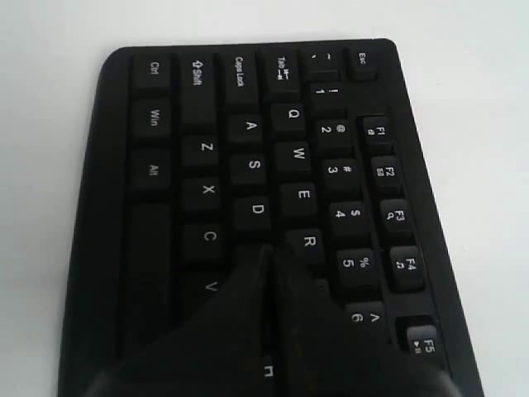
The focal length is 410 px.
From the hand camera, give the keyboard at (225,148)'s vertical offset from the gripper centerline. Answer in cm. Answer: up by 2.8 centimetres
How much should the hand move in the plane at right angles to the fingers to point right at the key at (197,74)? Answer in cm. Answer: left by 3.0 centimetres and up by 5.5 centimetres
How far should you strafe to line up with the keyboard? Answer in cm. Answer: left by 1.7 centimetres
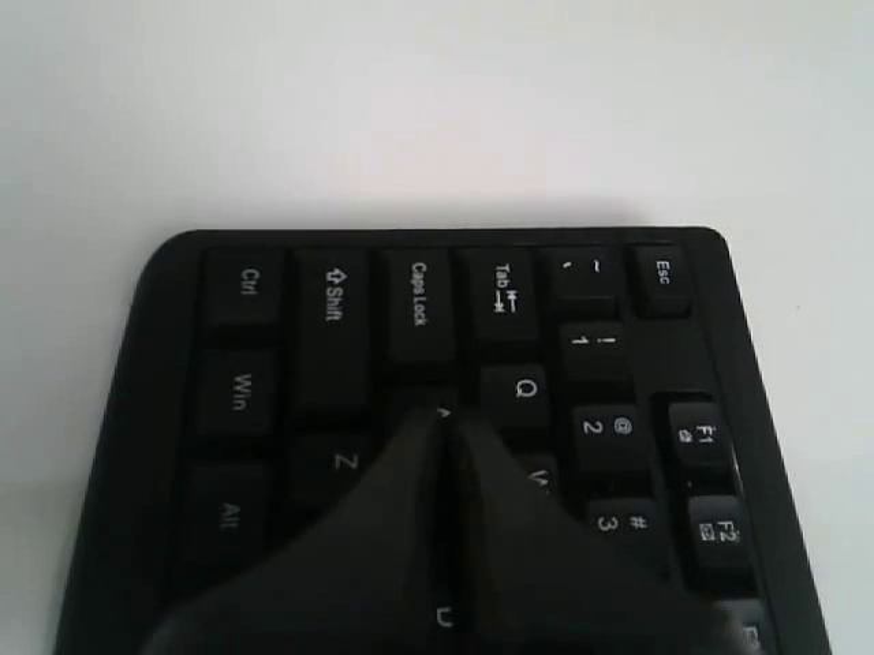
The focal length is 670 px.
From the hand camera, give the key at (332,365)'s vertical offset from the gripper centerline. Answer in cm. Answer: up by 1.2 centimetres
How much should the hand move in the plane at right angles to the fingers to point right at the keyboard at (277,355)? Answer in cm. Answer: left by 3.4 centimetres and up by 1.3 centimetres
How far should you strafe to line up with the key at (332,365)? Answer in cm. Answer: left by 2.3 centimetres
